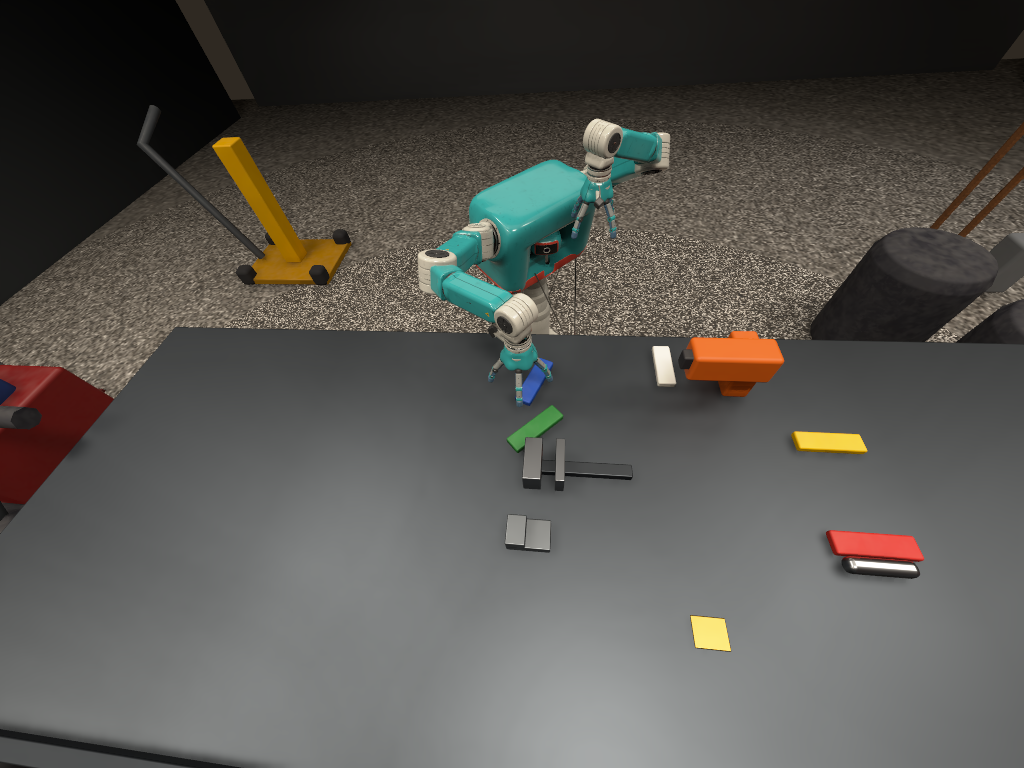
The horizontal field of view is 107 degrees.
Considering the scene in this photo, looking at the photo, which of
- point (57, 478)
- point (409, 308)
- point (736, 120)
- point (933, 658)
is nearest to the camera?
point (933, 658)

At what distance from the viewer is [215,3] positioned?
4.33m

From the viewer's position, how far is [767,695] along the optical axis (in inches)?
24.27

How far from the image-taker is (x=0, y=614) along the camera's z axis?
2.523 ft

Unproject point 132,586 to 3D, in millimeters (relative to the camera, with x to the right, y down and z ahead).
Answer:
(-785, 419, 783)

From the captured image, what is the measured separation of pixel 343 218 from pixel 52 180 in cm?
235.4

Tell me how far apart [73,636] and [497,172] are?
382.1cm

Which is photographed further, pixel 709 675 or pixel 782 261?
pixel 782 261

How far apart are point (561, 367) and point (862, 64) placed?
6.08 m

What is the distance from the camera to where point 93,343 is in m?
2.53

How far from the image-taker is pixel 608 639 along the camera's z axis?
2.215 ft

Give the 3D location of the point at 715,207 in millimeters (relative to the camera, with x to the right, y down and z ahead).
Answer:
(1595, -1383, 2967)

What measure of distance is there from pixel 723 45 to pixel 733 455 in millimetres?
5489

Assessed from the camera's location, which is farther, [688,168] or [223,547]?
[688,168]

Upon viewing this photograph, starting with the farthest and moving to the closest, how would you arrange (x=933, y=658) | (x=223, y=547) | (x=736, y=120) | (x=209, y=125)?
(x=209, y=125) → (x=736, y=120) → (x=223, y=547) → (x=933, y=658)

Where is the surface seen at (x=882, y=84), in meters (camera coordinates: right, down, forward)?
(4.054, -3.277, 4.142)

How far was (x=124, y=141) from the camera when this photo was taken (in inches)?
142.56

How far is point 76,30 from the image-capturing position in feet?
10.62

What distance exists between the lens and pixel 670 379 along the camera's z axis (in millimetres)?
974

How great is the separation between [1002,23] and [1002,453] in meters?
6.32

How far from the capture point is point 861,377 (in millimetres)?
960

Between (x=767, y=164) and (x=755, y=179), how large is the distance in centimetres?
30.6

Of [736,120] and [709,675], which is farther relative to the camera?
[736,120]
